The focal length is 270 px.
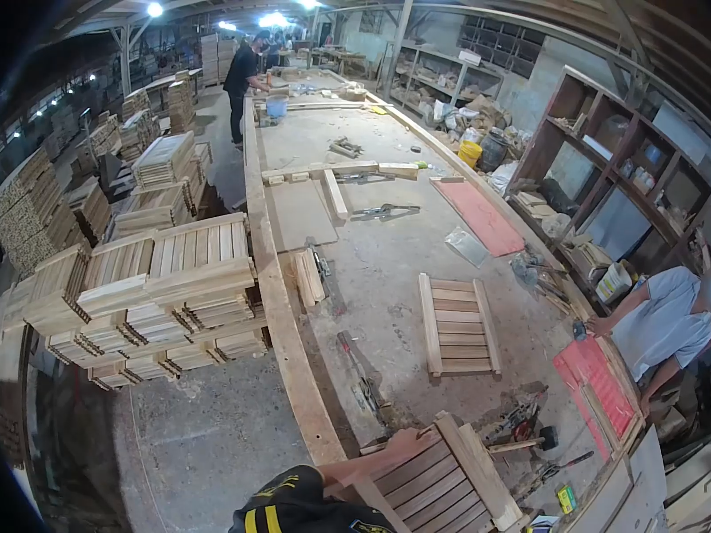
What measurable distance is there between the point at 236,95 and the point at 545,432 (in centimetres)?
372.8

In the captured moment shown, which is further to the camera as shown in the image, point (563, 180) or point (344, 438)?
point (563, 180)

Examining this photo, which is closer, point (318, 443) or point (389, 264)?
point (318, 443)

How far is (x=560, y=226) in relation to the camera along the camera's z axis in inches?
92.30

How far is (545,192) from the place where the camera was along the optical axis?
9.251 ft

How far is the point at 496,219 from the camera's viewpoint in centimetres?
143.7

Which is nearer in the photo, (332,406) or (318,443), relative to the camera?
(318,443)

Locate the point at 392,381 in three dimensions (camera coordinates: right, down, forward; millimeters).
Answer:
(115, 371, 817)

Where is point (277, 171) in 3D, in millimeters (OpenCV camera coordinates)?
(-448, -535, 1437)

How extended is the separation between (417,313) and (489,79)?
5.006m

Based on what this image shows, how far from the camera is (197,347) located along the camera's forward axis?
115.0 cm

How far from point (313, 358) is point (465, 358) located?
1.717ft

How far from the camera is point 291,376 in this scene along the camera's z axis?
0.739 meters

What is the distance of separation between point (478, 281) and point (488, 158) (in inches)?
106.33

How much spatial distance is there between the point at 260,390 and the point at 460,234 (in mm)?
1363

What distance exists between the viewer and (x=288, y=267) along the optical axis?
1.049m

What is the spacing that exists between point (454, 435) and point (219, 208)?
7.654 feet

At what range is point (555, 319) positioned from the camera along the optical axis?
1.039 meters

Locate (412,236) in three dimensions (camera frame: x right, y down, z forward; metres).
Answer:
(0.267, -0.143, 1.255)

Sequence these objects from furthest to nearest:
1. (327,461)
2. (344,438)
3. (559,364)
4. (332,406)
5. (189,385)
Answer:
(189,385)
(559,364)
(332,406)
(344,438)
(327,461)

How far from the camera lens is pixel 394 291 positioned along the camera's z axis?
3.426 feet

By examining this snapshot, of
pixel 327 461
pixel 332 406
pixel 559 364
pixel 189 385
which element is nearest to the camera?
pixel 327 461

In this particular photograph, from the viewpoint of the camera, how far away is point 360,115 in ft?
7.322
